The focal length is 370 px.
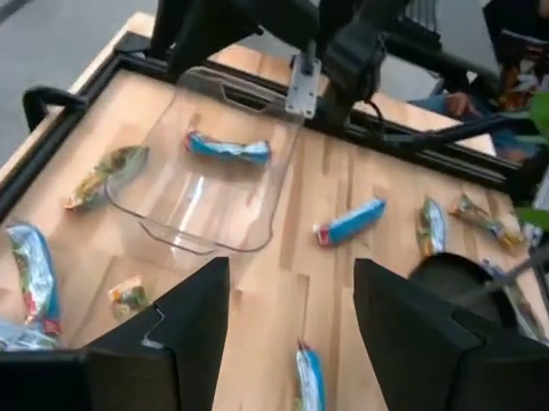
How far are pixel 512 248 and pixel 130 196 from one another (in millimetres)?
585

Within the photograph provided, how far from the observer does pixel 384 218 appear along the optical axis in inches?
22.36

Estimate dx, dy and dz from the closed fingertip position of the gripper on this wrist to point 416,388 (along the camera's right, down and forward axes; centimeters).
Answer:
(2.2, 1.6, -3.7)

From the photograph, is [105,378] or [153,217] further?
[153,217]

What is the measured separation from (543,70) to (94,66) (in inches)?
55.09

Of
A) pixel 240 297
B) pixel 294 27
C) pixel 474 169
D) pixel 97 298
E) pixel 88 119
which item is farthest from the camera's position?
pixel 474 169

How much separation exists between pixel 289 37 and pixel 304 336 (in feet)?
1.04

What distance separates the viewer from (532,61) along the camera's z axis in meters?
1.29

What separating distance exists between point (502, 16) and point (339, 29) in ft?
3.54

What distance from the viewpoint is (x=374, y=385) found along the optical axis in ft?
1.35

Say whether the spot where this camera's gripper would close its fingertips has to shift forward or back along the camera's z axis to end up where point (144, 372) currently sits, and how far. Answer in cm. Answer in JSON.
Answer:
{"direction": "back", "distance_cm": 6.4}

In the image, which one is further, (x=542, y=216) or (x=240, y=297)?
(x=240, y=297)

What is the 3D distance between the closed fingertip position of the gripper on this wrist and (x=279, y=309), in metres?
0.34

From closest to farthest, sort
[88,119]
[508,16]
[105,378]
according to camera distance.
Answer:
1. [105,378]
2. [88,119]
3. [508,16]

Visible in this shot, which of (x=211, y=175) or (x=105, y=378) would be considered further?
(x=211, y=175)

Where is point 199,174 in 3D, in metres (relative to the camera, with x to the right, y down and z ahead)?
(-0.106, -0.044, 0.517)

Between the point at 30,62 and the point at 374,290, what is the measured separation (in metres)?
2.15

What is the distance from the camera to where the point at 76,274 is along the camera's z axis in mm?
388

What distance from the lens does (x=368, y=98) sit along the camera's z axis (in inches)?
23.75

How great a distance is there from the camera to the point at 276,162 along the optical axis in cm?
57.2

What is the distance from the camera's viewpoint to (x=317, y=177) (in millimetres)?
579

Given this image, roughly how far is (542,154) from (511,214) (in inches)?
4.30

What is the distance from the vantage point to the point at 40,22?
191.4cm

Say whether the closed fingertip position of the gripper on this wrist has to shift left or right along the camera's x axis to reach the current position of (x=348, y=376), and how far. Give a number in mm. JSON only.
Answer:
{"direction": "right", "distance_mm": 76}

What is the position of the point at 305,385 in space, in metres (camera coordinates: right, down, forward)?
(0.031, 0.179, 0.367)

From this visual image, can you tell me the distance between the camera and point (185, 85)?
617 mm

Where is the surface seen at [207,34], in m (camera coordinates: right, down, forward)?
(-0.050, -0.127, 0.274)
